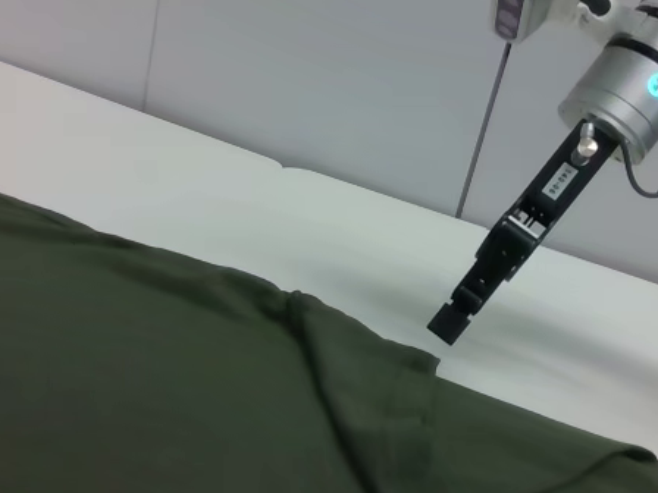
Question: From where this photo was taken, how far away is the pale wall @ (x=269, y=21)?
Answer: Depth: 922 mm.

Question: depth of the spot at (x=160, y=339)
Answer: Looks like 508 mm.

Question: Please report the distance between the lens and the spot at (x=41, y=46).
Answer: 1037 mm, roughly.

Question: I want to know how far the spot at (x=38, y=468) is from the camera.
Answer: Depth: 380 mm.

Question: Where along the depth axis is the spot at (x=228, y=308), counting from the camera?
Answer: The depth is 562 mm.

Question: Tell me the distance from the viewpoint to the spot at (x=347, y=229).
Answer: 782 mm from the camera.

